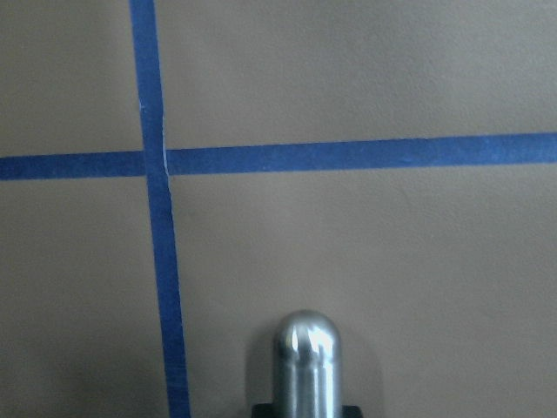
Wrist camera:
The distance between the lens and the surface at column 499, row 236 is five inches.
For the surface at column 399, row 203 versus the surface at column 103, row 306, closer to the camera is the surface at column 399, row 203.
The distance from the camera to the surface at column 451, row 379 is six inches.
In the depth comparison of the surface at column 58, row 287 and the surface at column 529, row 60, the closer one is the surface at column 529, row 60.
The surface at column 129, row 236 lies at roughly six inches from the camera.
